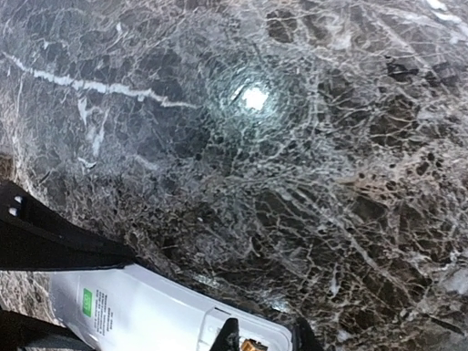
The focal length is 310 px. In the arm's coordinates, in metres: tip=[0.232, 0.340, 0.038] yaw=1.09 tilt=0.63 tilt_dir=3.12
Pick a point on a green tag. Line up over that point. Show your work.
Green tag: pixel (87, 296)
Spot straight below the gripper: (287, 305)
Gap right in the picture ≈ -0.098 m
Gap up in the picture ≈ -0.007 m, after correcting for the viewing angle (in raw pixels, the point is above the landing spot)
Picture right, in the arm's axes = (cos(yaw), sin(yaw)) = (cos(1.09), sin(1.09)) = (0.462, 0.887)
Picture up, in the arm's axes = (-sin(yaw), cos(yaw)) = (-0.887, 0.462)
Move = gap right · picture right + gap up · picture up = -0.098 · (0.462, 0.887) + (-0.007) · (-0.887, 0.462) = (-0.039, -0.090) m
Goal = tip + move = (0.232, 0.340) + (-0.039, -0.090) = (0.193, 0.250) m
Length of the move = √((-0.039)² + (-0.090)²) = 0.098 m
Lined up to begin with (within 0.02 m)? 0.098 ≥ 0.02, so no
